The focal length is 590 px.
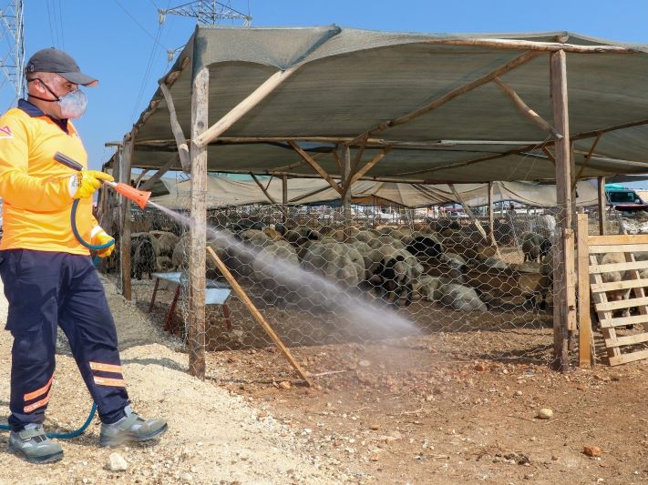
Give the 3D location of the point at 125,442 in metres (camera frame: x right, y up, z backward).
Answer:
(-1.07, -1.08, -3.19)

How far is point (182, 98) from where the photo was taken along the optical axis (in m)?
7.02

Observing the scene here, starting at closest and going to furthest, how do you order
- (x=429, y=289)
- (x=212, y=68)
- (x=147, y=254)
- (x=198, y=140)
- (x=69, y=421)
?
(x=69, y=421) → (x=198, y=140) → (x=212, y=68) → (x=429, y=289) → (x=147, y=254)

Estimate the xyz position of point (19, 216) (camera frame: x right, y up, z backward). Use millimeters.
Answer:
(-1494, 130, -2908)

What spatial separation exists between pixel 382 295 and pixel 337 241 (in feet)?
6.83

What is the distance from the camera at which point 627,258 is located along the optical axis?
19.8 feet

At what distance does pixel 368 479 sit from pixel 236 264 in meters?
7.20

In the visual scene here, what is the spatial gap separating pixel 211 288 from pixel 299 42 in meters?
2.77

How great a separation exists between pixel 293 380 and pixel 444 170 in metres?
11.0

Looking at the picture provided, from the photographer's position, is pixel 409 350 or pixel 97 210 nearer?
pixel 409 350

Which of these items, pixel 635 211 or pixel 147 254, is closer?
pixel 147 254

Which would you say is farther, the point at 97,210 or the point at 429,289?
the point at 97,210

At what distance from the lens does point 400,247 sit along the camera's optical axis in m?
9.76

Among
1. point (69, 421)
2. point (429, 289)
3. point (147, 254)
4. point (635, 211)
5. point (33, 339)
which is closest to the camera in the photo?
point (33, 339)

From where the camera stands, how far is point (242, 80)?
635 centimetres

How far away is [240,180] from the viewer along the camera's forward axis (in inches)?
920

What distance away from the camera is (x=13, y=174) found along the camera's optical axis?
109 inches

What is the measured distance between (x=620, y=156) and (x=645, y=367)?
25.5 ft

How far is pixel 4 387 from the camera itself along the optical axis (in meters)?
4.29

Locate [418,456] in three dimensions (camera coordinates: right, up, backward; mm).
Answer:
(555, -1255, -3486)

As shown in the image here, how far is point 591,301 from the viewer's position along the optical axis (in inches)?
271

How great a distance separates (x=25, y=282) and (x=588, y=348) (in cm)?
462

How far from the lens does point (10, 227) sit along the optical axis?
9.55ft
